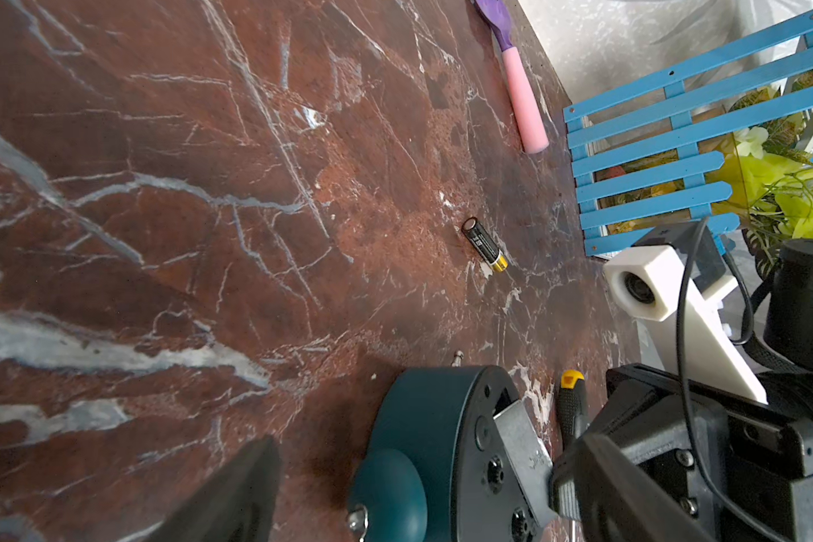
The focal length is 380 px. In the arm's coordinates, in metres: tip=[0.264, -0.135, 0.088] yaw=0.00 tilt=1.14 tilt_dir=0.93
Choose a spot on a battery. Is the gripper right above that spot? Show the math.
Battery: pixel (483, 247)
Where the gripper would land: (253, 436)
Error right in the picture ≈ 0.156 m
Error up in the picture ≈ 0.109 m
Picture right, in the arm's axes = (cos(yaw), sin(yaw)) = (cos(0.00), sin(0.00)) = (1.000, 0.000)
Picture up, in the arm's axes = (-sin(yaw), cos(yaw)) = (0.000, 1.000)
Move = error right · picture right + error up · picture up = 0.156 · (1.000, 0.000) + 0.109 · (0.000, 1.000) = (0.156, 0.109) m
New position = tip + move = (0.264, -0.135) + (0.156, 0.109) = (0.420, -0.026) m
Length of the move = √(0.156² + 0.109²) = 0.190 m
Lined up (within 0.02 m)? 0.190 ≥ 0.02, so no
